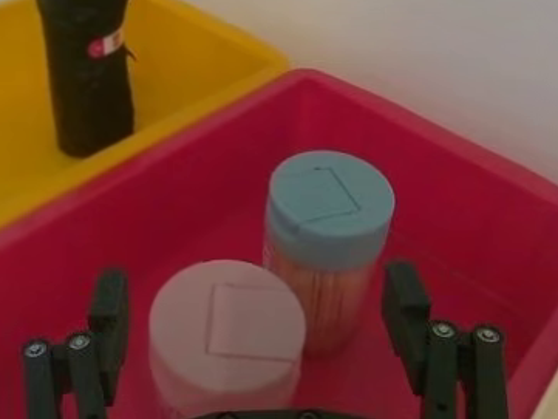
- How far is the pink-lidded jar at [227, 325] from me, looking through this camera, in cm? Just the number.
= 19.9
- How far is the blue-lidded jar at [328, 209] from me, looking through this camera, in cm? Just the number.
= 23.5
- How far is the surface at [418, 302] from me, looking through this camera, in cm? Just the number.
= 16.3
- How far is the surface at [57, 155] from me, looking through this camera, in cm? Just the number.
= 36.7
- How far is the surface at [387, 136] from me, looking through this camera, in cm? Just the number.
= 31.6
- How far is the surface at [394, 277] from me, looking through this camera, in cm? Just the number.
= 17.1
